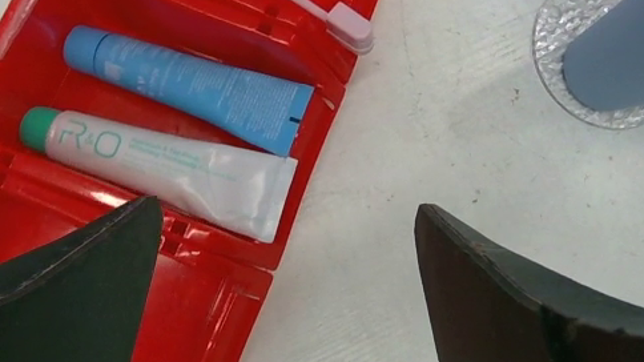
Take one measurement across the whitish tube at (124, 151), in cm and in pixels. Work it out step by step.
Physical size ≈ 15.5 cm
Edges: (23, 120), (283, 202)
Size in pixels = √((283 − 23)² + (202 − 120)²) = 273 px
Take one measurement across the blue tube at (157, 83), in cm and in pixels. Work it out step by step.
Physical size ≈ 14.5 cm
Edges: (66, 59), (299, 122)
Size in pixels = √((299 − 66)² + (122 − 59)²) = 241 px
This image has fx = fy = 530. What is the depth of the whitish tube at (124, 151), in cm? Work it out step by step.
Depth = focal length × physical size / size in pixels = 530 × 15.5 / 273 = 30.1 cm
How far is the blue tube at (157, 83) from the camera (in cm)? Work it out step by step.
Depth = focal length × physical size / size in pixels = 530 × 14.5 / 241 = 31.9 cm
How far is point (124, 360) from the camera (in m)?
0.123
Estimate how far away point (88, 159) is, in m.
0.290
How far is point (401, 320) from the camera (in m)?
0.336
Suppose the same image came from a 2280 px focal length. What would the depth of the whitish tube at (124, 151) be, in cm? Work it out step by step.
Depth = focal length × physical size / size in pixels = 2280 × 15.5 / 273 = 129.5 cm
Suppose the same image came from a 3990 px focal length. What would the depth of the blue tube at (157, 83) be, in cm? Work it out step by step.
Depth = focal length × physical size / size in pixels = 3990 × 14.5 / 241 = 240.1 cm
